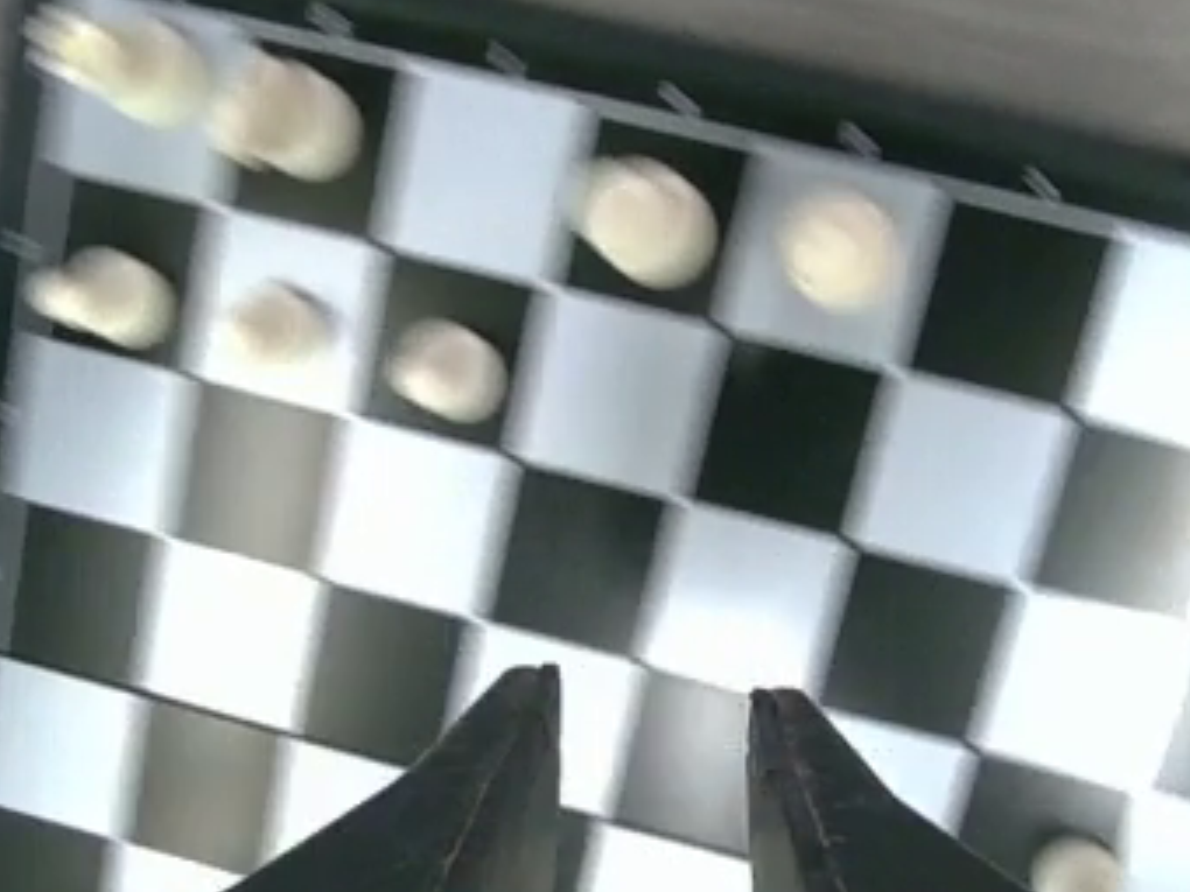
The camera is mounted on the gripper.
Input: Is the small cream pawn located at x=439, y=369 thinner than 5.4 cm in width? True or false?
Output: true
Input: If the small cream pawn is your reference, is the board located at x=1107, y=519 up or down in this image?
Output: down
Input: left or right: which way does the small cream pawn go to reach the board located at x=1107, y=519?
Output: right
